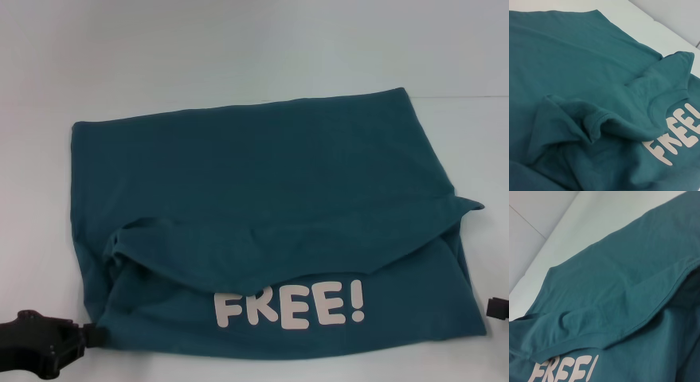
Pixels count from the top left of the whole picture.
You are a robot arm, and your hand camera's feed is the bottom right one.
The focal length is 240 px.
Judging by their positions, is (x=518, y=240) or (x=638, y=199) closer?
(x=638, y=199)

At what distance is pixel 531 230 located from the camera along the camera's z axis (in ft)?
3.550

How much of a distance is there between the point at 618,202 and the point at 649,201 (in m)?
0.178

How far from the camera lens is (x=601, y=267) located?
1.650 feet

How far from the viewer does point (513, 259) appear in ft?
3.312

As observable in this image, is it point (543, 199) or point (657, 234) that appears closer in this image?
point (657, 234)

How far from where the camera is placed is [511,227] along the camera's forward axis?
101.8 cm

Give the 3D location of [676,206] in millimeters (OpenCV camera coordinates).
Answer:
(131, -146, 451)

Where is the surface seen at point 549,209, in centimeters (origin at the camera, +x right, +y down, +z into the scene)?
(-26.3, -36.6, 115.5)

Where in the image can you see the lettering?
[566, 372]

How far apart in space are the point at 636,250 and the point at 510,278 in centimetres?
70.3

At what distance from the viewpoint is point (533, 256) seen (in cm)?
107.4

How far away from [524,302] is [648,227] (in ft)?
1.530

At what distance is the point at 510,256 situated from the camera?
3.291 ft

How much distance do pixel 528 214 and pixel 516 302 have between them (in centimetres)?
46.6

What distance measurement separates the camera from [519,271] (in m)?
1.023

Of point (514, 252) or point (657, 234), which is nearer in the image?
point (657, 234)

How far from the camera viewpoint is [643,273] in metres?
0.384
